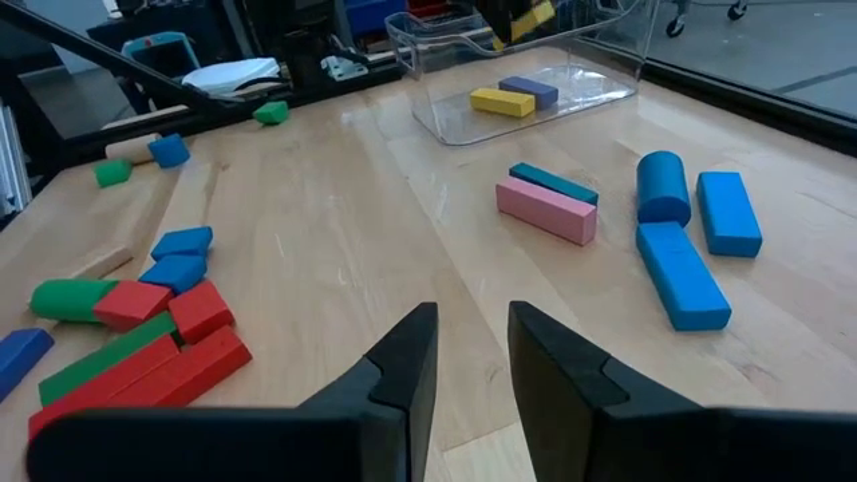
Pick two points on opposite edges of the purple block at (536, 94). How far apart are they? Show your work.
Actual size ≈ 6.7 cm
Edge pixels: (500, 83), (556, 101)
Size in the image = √((556 − 500)² + (101 − 83)²) = 59 px
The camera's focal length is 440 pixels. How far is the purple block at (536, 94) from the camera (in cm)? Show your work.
Depth = focal length × actual size / size in the image = 440 × 6.7 / 59 = 50.0 cm
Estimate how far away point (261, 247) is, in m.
0.352
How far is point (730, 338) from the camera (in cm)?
21.3
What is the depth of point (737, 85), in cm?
39.8
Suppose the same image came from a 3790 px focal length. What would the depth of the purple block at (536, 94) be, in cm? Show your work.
Depth = focal length × actual size / size in the image = 3790 × 6.7 / 59 = 430.4 cm
